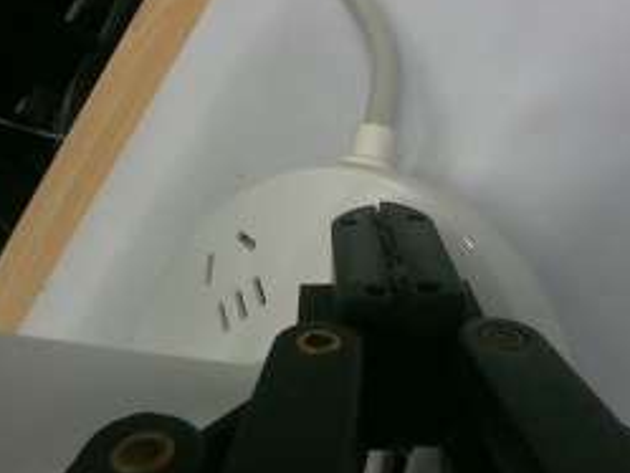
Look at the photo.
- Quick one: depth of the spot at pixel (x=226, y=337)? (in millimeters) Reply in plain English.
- The spot at pixel (x=226, y=337) sits 133mm from the camera.
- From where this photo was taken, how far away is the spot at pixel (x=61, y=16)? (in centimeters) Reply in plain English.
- The distance between the lens and the spot at pixel (x=61, y=16) is 146.3cm.
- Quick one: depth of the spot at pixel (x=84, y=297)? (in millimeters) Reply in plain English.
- Along the camera's viewing axis, the spot at pixel (x=84, y=297) is 235mm out.
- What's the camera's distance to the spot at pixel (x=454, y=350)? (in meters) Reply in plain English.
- From the lens, the spot at pixel (x=454, y=350) is about 0.074m away.
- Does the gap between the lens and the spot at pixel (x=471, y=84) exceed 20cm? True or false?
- false
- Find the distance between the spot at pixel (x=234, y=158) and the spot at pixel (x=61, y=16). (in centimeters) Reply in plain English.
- The spot at pixel (x=61, y=16) lies at a distance from the spot at pixel (x=234, y=158) of about 152.7cm.
